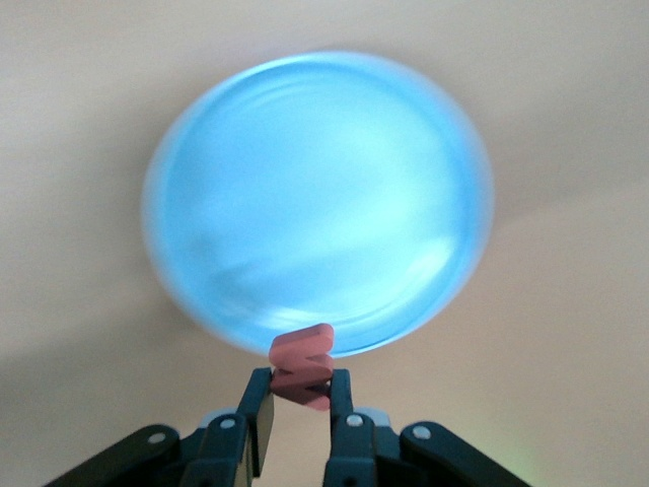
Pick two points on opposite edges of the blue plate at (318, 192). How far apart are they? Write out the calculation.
Physical size ~ 22.4 cm
Opposite edges: (144, 203), (491, 203)
Size in pixels = 491 - 144 = 347 px
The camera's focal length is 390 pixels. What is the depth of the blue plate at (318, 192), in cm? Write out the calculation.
Depth = focal length * physical size / size in pixels = 390 * 22.4 / 347 = 25.2 cm
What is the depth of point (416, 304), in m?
0.274
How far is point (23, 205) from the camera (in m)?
0.240
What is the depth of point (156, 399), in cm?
32.3
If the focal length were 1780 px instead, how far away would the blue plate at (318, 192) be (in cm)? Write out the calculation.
Depth = focal length * physical size / size in pixels = 1780 * 22.4 / 347 = 114.9 cm
